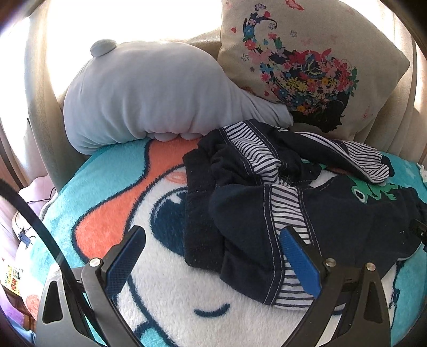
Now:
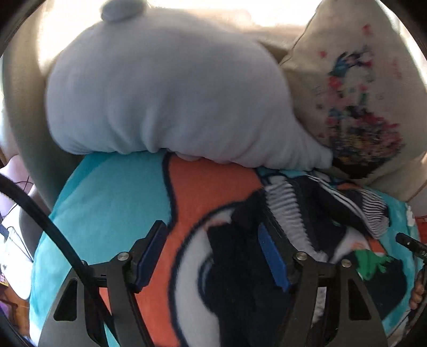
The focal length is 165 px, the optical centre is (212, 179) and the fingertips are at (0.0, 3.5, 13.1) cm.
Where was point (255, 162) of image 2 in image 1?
[210, 126]
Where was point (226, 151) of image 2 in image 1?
[177, 119]
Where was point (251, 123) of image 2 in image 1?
[186, 93]
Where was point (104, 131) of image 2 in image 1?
[101, 124]
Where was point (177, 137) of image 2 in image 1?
[143, 117]
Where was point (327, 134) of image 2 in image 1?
[270, 90]
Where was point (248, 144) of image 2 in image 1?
[192, 110]
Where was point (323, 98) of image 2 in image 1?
[250, 60]
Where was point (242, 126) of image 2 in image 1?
[180, 96]
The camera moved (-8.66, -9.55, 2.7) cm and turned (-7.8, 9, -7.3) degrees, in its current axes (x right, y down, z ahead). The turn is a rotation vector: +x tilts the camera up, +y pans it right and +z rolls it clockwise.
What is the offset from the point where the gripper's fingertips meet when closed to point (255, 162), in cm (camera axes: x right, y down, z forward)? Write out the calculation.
Same point in image 1: (210, 126)
Lens distortion: small
Corrected for the turn = (210, 126) rotated by (7.8, -9, 7.3) degrees = (192, 98)
Parallax in y = 98 − 162 = -64 px
Pixels from centre = 98 − 179 = -81 px
Depth = (focal length × move down − pixels from centre × move ahead) / parallax = (165 × (-9.55) − (-81) × 2.7) / (-64) = (-1575.75 − (-218.7)) / (-64) = -1357.05 / (-64) = 21.2 cm
Right of the camera ≈ 5.8 cm
Down from the camera ≈ -2.3 cm
From the fingertips = (right, down, depth) − fingertips = (5.8, -2.3, 21.2) − (0.0, 3.5, 13.1) = (5.8, -5.8, 8.1) cm
Between the fingers? no
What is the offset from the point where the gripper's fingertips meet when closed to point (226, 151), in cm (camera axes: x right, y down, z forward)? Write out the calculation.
Same point in image 1: (177, 119)
Lens distortion: small
Corrected for the turn = (177, 119) rotated by (7.8, -9, 7.3) degrees = (156, 82)
Parallax in x = 156 − 226 = -70 px
Pixels from centre = 156 − 212 = -56 px
Depth = (focal length × move right − pixels from centre × move ahead) / parallax = (165 × (-8.66) − (-56) × 2.7) / (-70) = (-1428.9 − (-151.2)) / (-70) = -1277.7 / (-70) = 18.3 cm
Right of the camera ≈ 1.7 cm
Down from the camera ≈ -3.2 cm
From the fingertips = (right, down, depth) − fingertips = (1.7, -3.2, 18.3) − (0.0, 3.5, 13.1) = (1.7, -6.7, 5.2) cm
Between the fingers? no
